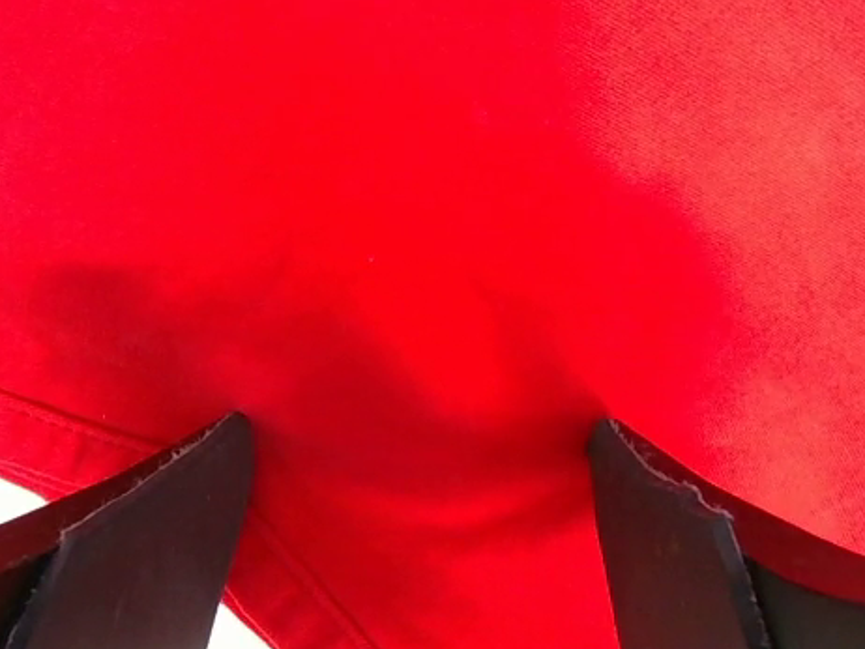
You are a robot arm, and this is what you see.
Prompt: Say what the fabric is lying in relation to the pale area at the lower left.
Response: The fabric is next to the pale area and seems to lie over it.

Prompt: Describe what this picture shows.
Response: A close-up of red fabric with a stitched hem, with two dark gripper fingers reaching in from the bottom corners and a bit of white surface showing at the lower left.

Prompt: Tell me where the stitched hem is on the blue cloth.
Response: The cloth is red, not blue, and its stitched hem is at the lower left.

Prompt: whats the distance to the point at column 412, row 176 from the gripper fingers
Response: about 52 millimeters

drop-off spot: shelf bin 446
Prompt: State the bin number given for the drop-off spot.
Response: The drop-off spot is shelf bin 446.

